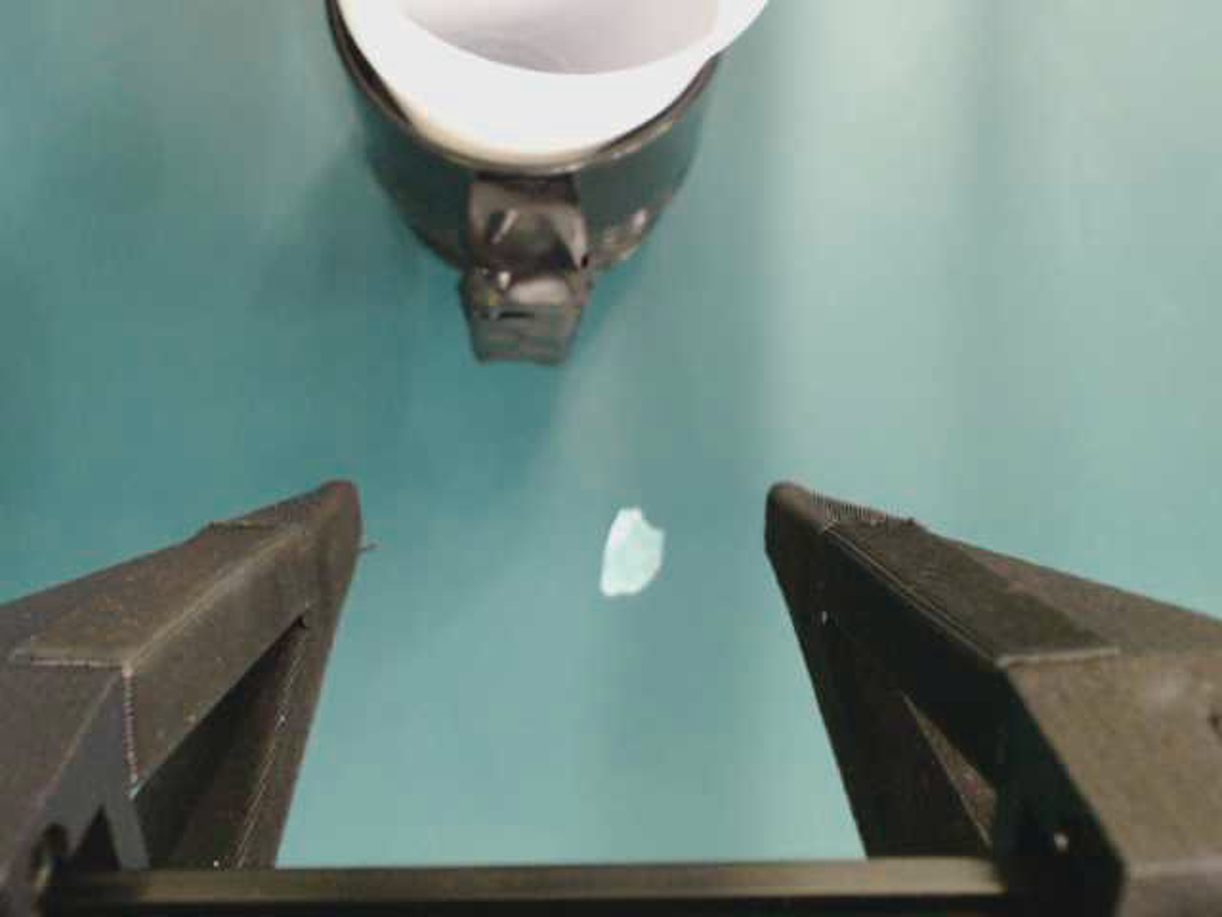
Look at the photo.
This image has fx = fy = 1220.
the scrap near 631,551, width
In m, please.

0.013 m.

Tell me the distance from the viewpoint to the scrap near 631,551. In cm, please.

25.9 cm.

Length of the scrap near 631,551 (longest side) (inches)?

0.7 in.

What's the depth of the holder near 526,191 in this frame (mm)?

209 mm.

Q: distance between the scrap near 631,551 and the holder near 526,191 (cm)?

8.5 cm.

